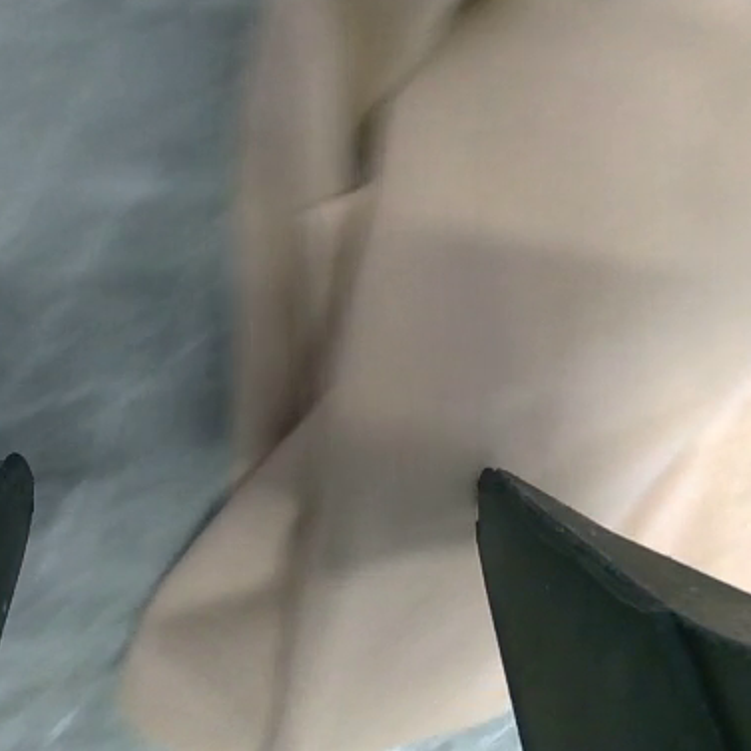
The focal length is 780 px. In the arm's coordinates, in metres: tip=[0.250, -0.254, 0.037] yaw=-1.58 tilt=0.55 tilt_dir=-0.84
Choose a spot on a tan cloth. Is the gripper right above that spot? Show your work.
Tan cloth: pixel (578, 236)
Where the gripper would land: (205, 414)
Offset right in the picture ≈ 0.067 m
Offset up in the picture ≈ 0.042 m
Picture right, in the arm's axes = (cos(yaw), sin(yaw)) = (cos(-1.58), sin(-1.58)) = (-0.009, -1.000)
Picture up, in the arm's axes = (-sin(yaw), cos(yaw)) = (1.000, -0.009)
Move = offset right × picture right + offset up × picture up = 0.067 × (-0.009, -1.000) + 0.042 × (1.000, -0.009) = (0.041, -0.067) m
New position = tip + move = (0.250, -0.254) + (0.041, -0.067) = (0.291, -0.321) m
Length of the move = √(0.041² + (-0.067)²) = 0.079 m
Lined up (within 0.02 m)? 0.079 ≥ 0.02, so no
